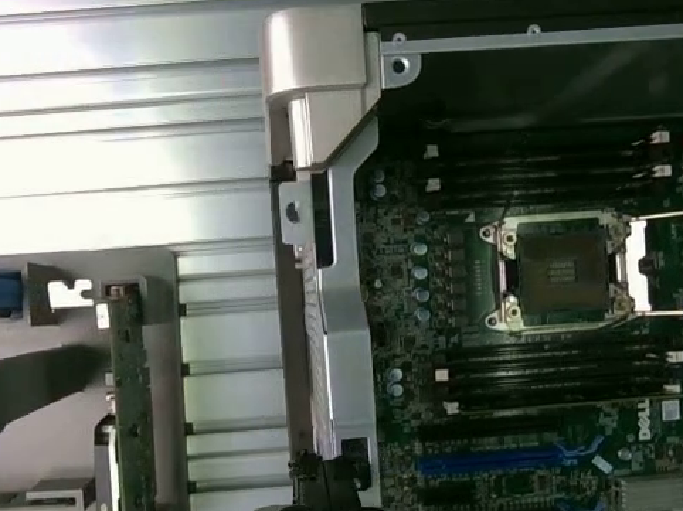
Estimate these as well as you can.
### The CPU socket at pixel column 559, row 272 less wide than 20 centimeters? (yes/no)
Yes.

